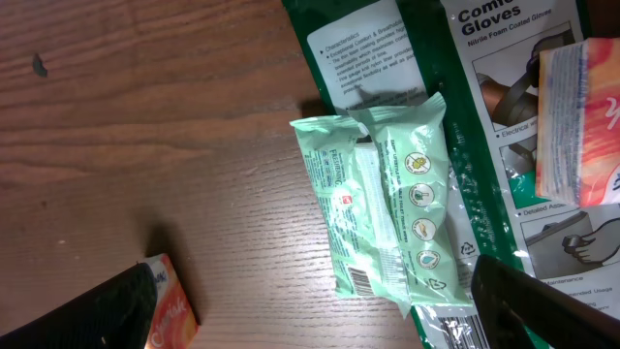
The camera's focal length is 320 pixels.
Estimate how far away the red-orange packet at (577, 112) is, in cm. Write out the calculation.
Actual size ≈ 7.2 cm
Opposite edges: (577, 43), (577, 206)
Size in pixels = 206 - 43 = 163 px
Depth = focal length · actual size / size in pixels = 320 · 7.2 / 163 = 14.1 cm
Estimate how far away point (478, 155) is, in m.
0.17
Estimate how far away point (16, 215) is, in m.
0.27
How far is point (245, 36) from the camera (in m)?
0.19
